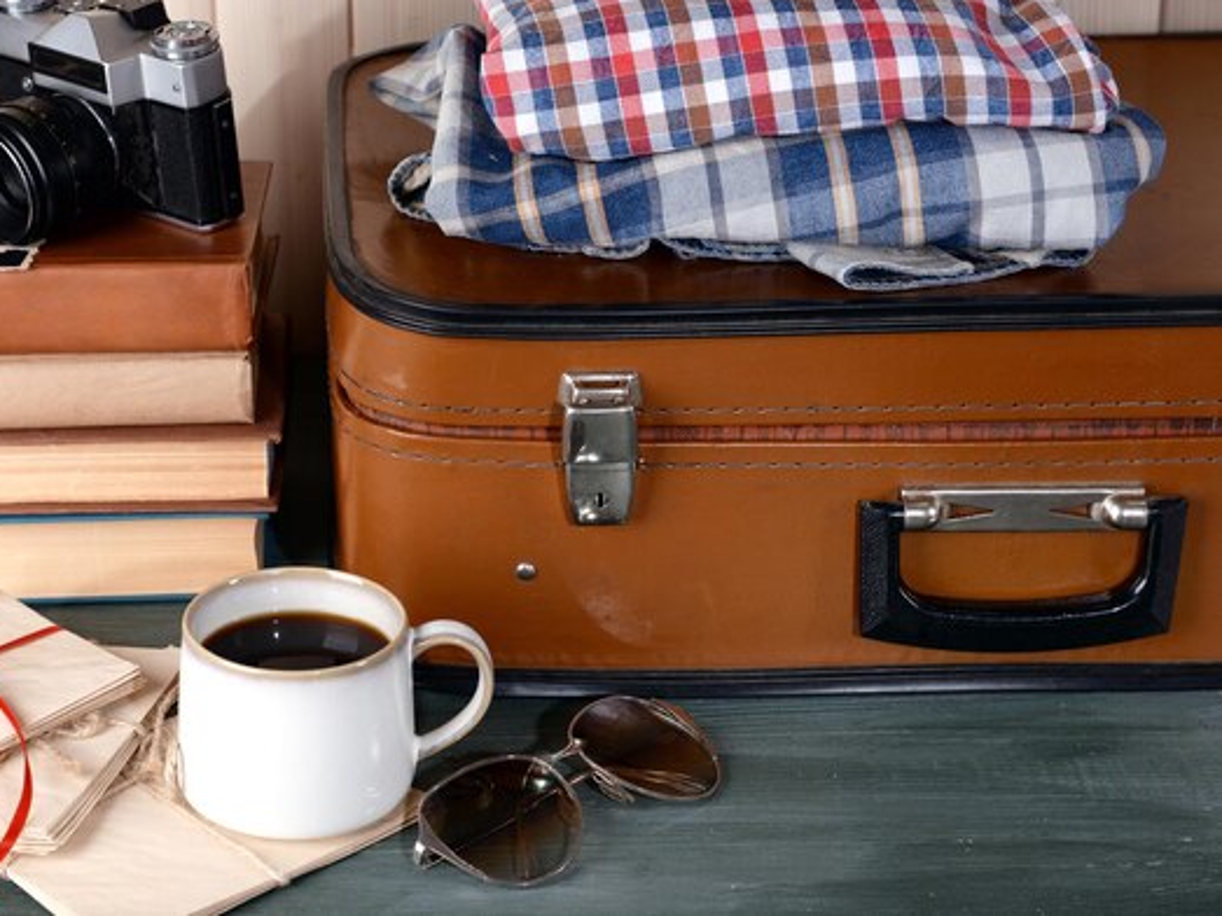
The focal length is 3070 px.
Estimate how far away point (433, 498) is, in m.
1.299
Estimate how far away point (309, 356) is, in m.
1.638
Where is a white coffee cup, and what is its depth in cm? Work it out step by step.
Pixel: (309, 713)
Edge pixels: (181, 760), (484, 643)
Apparent size = sqrt((484 - 181)^2 + (760 - 643)^2) = 325 px
Physical size ≈ 12.8 cm
Depth = focal length * physical size / apparent size = 3070 * 12.8 / 325 = 120.9 cm
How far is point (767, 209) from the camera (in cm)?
129.5
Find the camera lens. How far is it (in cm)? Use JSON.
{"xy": [33, 167], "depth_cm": 133.3}
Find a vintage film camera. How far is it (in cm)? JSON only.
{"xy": [96, 115], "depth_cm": 137.9}
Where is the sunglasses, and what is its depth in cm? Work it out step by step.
Pixel: (547, 805)
Edge pixels: (414, 856), (702, 730)
Apparent size = sqrt((702 - 414)^2 + (856 - 730)^2) = 314 px
Physical size ≈ 12.8 cm
Depth = focal length * physical size / apparent size = 3070 * 12.8 / 314 = 125.1 cm
